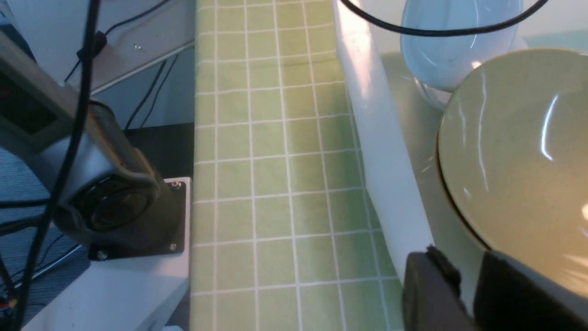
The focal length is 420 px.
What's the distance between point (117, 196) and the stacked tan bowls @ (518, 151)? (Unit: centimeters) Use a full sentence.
distance from point (117, 196) to the stacked tan bowls @ (518, 151) is roughly 36.6 cm
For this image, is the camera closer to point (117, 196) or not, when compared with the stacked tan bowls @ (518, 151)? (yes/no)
Yes.
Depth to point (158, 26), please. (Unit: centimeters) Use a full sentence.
From the viewpoint of this photo, point (158, 26) is 78.7 cm away.
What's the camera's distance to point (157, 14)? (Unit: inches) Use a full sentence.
The distance from the camera to point (157, 14) is 31.5 in.
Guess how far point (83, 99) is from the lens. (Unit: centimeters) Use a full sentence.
The estimated depth of point (83, 99) from the camera is 30.4 cm.
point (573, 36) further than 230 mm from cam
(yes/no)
Yes.
